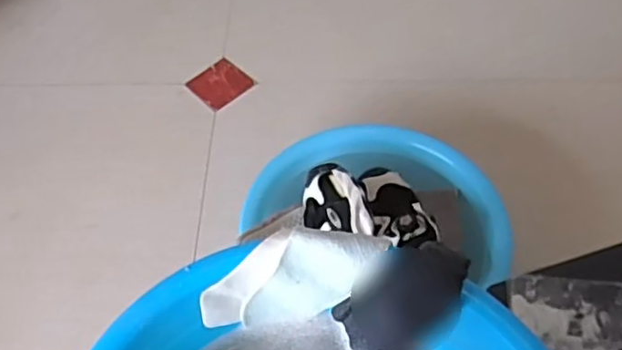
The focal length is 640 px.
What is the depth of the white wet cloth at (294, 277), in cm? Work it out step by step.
Opposite edges: (203, 323), (388, 242)
Real size ~ 16.3 cm
Size in the image = sqrt((388 - 203)**2 + (323 - 242)**2) = 202 px
Depth = focal length * real size / size in the image = 640 * 16.3 / 202 = 51.6 cm
